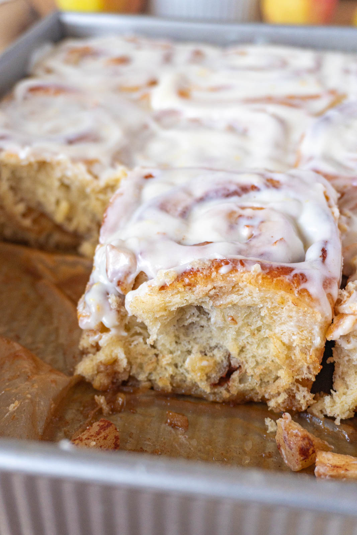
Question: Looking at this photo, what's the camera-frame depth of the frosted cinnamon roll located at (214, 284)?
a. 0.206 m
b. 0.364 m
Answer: a

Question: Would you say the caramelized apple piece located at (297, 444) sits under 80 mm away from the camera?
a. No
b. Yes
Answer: a

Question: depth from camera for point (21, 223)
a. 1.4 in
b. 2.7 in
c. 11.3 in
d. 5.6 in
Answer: c

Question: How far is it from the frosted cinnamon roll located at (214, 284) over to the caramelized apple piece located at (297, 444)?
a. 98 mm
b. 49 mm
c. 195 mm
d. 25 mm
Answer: b

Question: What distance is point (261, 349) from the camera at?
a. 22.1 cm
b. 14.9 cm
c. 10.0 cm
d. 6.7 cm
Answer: a

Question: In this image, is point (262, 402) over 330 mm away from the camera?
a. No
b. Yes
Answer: a

